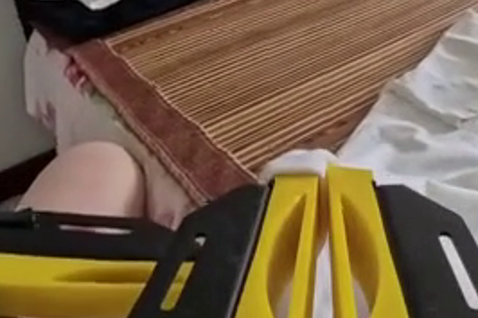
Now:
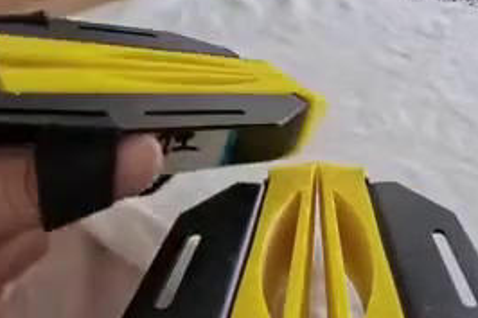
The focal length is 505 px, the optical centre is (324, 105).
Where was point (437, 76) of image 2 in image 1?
out of view
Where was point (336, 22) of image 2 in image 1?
out of view
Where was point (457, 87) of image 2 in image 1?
out of view
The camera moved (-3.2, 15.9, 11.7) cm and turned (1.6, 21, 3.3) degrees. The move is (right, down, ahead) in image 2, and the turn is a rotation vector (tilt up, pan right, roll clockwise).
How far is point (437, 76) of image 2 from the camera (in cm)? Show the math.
In image 1: out of view, so can't triangulate
Depth ≈ 43.1 cm
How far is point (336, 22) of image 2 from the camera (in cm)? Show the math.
In image 1: out of view, so can't triangulate
Depth ≈ 51.9 cm
